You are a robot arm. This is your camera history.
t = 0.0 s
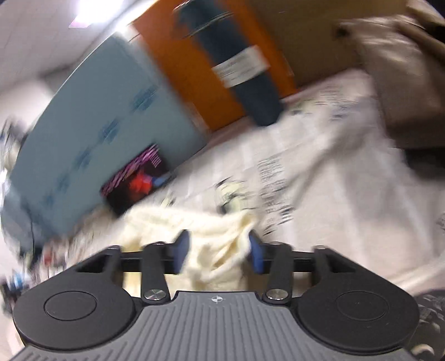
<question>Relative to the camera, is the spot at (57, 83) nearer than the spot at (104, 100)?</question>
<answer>no</answer>
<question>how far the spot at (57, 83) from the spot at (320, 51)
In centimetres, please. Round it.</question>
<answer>393</answer>
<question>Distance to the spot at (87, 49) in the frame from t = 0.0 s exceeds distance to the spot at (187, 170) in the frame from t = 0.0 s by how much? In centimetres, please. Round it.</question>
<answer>235</answer>
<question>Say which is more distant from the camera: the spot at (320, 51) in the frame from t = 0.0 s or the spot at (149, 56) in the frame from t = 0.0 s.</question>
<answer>spot at (149, 56) in the frame from t = 0.0 s</answer>
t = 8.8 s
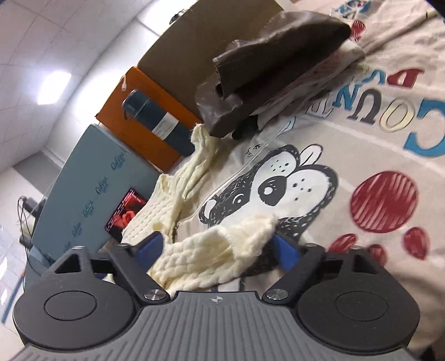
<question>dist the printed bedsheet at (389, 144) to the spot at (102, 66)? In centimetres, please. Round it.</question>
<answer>425</answer>
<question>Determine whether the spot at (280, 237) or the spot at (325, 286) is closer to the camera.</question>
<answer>spot at (325, 286)</answer>
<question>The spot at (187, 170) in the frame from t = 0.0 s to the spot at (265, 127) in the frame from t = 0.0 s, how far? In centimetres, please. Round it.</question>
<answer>14</answer>
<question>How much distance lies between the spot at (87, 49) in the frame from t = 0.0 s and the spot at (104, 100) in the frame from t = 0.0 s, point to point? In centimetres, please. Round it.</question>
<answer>404</answer>
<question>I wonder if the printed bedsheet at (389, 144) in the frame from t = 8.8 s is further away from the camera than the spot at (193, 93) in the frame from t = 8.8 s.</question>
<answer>no</answer>
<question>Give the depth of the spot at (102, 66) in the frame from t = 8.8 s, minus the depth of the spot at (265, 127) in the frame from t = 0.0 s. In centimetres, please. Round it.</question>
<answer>270</answer>
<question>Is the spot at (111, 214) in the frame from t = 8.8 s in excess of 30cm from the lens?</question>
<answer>yes</answer>
